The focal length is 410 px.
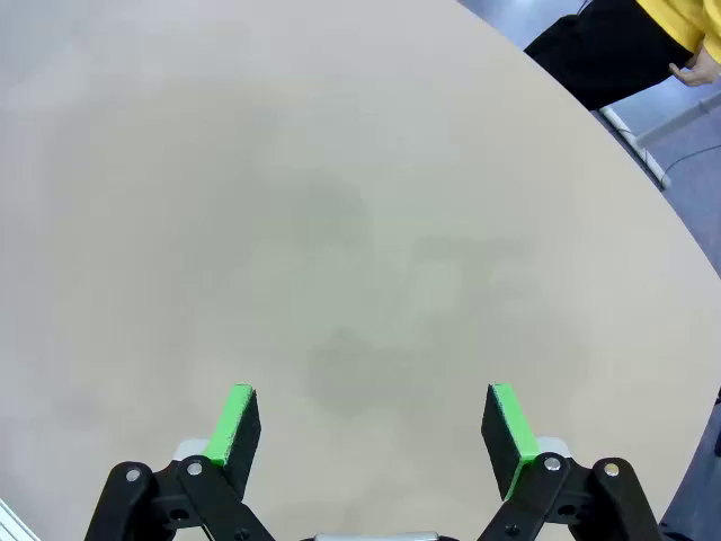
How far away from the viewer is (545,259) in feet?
0.97

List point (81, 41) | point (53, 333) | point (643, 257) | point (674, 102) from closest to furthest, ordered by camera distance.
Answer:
1. point (53, 333)
2. point (81, 41)
3. point (643, 257)
4. point (674, 102)

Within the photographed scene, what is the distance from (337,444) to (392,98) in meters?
0.25

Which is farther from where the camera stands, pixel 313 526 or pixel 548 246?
pixel 548 246

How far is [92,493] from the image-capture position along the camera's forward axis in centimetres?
21.5

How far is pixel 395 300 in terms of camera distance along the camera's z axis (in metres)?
0.27

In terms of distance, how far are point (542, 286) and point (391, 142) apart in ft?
0.51

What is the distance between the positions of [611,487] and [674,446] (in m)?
0.36

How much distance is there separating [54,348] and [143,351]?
0.07m

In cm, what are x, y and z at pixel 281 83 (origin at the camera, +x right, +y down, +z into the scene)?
(-6.0, -14.3, 27.6)

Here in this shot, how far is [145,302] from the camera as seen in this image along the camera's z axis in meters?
0.24

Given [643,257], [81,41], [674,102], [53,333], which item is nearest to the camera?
[53,333]

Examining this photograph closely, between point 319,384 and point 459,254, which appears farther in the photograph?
point 459,254

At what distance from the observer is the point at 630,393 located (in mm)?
296

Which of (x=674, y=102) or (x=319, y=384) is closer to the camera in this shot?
(x=319, y=384)

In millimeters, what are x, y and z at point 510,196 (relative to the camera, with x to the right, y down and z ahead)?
(114, -62, 296)

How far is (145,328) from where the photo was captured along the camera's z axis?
0.24 meters

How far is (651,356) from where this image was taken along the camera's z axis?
30.6cm

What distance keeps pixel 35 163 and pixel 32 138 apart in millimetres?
26

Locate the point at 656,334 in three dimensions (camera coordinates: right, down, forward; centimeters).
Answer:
(27.4, 5.2, 31.0)

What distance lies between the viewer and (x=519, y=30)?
138.2cm

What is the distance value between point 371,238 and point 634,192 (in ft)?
0.87

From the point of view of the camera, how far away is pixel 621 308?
0.997 feet
